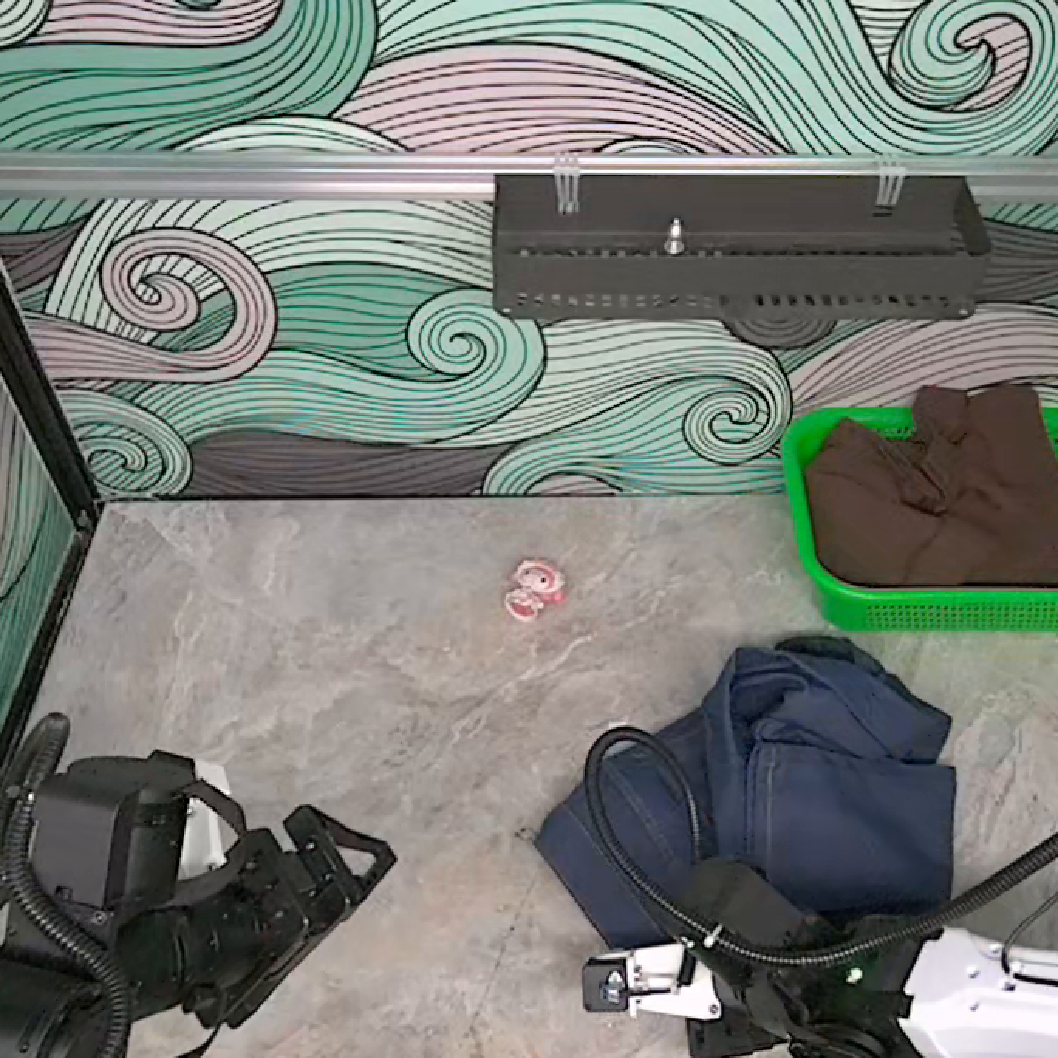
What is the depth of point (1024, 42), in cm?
91.7
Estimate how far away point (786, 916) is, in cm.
66.4
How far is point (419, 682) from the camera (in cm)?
109.3
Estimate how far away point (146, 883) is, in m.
0.52
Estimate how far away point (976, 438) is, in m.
1.16
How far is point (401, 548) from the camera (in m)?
1.21
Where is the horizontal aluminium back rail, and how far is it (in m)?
(1010, 177), 0.992 m
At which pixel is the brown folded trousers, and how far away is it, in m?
(979, 491), 1.161 m
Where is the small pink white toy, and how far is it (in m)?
(535, 585), 1.133 m
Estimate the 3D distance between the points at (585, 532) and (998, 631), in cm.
43.6
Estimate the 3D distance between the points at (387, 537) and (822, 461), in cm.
47.2
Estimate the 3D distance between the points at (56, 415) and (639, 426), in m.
0.62
